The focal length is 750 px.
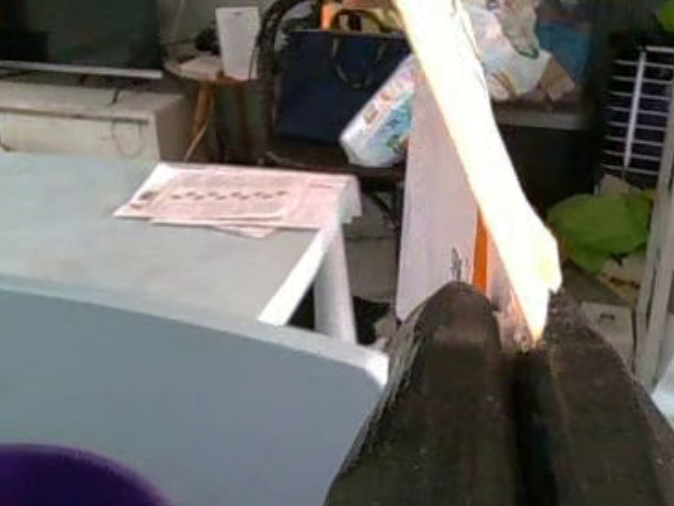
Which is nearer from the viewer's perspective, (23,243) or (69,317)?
(69,317)

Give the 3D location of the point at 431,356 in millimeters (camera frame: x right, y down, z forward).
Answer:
(9, 10, 70)

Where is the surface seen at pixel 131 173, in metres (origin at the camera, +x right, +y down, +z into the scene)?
(-0.332, -0.129, 1.267)

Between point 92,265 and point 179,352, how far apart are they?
1.633 ft

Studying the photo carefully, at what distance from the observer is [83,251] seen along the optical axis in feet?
3.368

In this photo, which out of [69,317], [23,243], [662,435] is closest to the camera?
[662,435]

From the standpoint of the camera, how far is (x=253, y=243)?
3.373ft

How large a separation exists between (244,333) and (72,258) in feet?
1.845

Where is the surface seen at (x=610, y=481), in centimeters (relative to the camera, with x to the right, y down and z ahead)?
(2.2, 1.9, 5.8)

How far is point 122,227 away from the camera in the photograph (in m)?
1.085

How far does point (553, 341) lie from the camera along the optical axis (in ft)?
0.239

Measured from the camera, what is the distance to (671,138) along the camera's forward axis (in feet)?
4.535

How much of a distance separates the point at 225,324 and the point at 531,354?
0.468m

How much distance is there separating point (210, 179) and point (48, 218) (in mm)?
247

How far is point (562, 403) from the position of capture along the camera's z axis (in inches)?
2.57

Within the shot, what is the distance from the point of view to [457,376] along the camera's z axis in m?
0.068

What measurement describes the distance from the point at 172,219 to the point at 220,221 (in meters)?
0.070

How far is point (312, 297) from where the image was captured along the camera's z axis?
1166 millimetres

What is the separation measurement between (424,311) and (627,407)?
0.024 metres

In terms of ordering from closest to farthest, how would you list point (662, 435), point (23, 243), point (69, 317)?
1. point (662, 435)
2. point (69, 317)
3. point (23, 243)

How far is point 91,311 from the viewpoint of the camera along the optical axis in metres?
0.557
